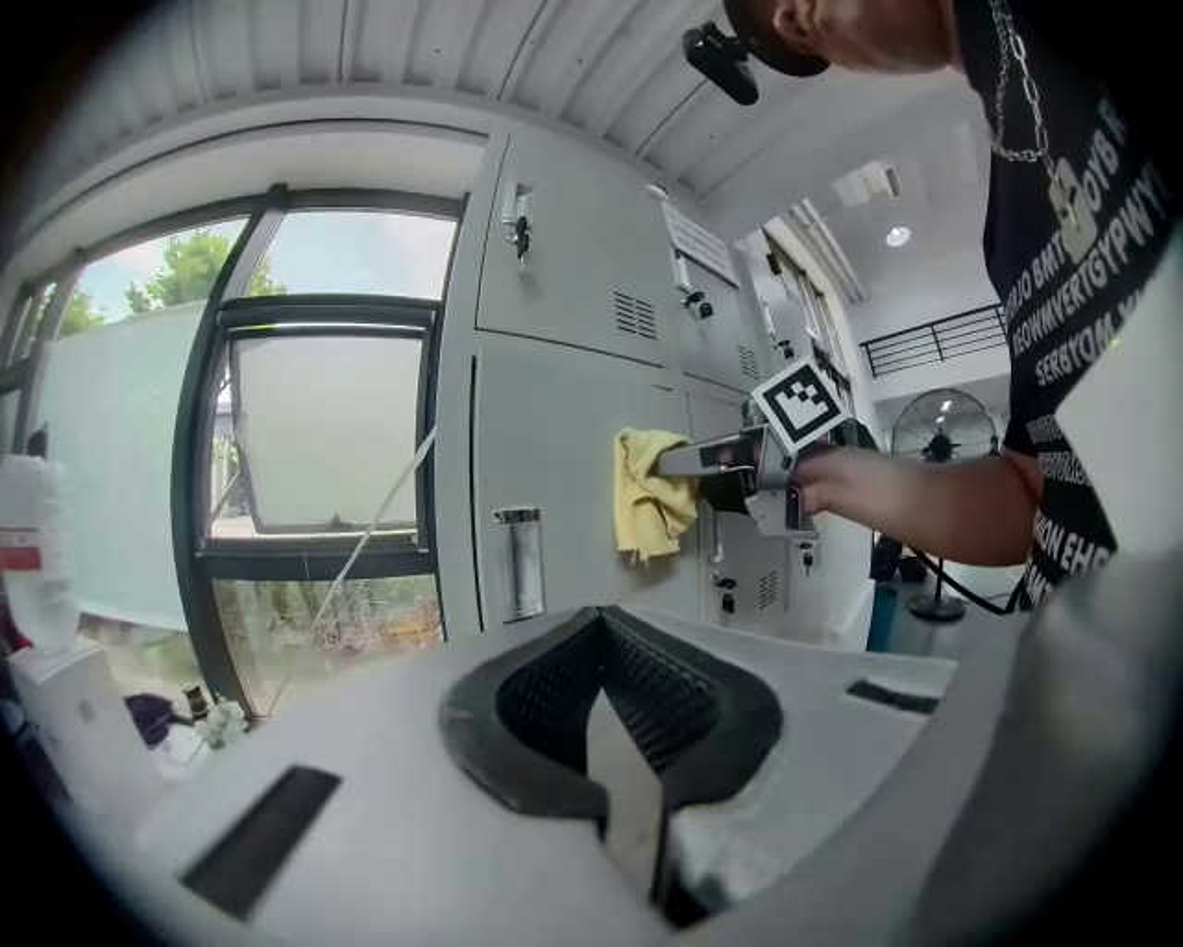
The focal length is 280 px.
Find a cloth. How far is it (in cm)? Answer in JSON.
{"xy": [647, 491], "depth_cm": 29.6}
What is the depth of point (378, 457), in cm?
83.9
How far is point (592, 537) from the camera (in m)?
0.282
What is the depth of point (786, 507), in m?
0.236
